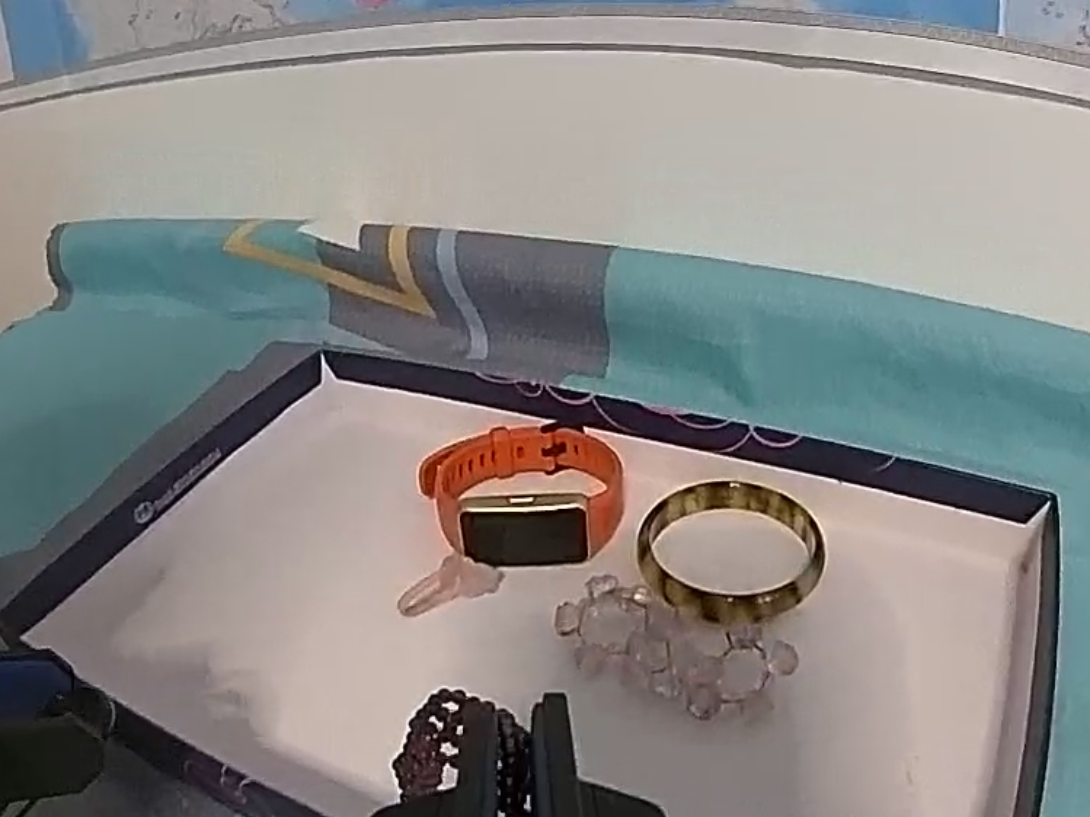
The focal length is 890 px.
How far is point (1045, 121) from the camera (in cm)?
26.9
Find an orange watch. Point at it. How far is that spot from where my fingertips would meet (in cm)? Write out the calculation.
Where the fingertips would meet: pixel (512, 755), depth ~ 12.9 cm
Orange watch: pixel (504, 531), depth ~ 28.7 cm
Ahead = object depth - fingertip depth = 28.7 - 12.9 = 15.8 cm
Right of the fingertips ~ -0.1 cm
Down from the fingertips ~ -3.0 cm
Straight-line distance = sqrt(ahead**2 + right**2 + down**2) = sqrt(15.8**2 + (-0.1)**2 + (-3.0)**2) = 16.1 cm
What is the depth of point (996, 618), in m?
0.251
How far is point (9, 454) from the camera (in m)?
0.403
